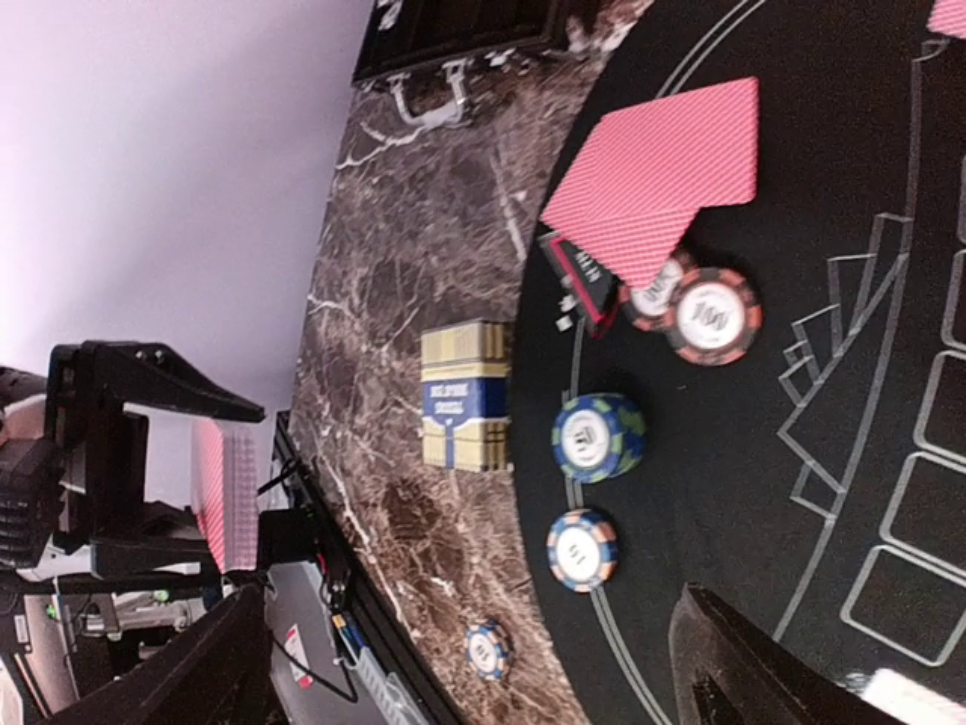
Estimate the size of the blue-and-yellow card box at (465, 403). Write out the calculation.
True size ≈ 8.7 cm
Endpoints: (465, 323), (465, 468)
Size in the image = 468 - 323 = 145 px
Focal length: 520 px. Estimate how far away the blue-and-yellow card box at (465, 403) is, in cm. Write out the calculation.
Distance from the camera = focal length × true size / size in the image = 520 × 8.7 / 145 = 31.2 cm
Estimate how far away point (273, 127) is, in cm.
55.3
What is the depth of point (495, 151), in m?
0.326
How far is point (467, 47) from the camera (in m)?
0.298
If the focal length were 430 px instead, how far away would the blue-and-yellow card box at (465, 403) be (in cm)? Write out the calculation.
Distance from the camera = focal length × true size / size in the image = 430 × 8.7 / 145 = 25.8 cm
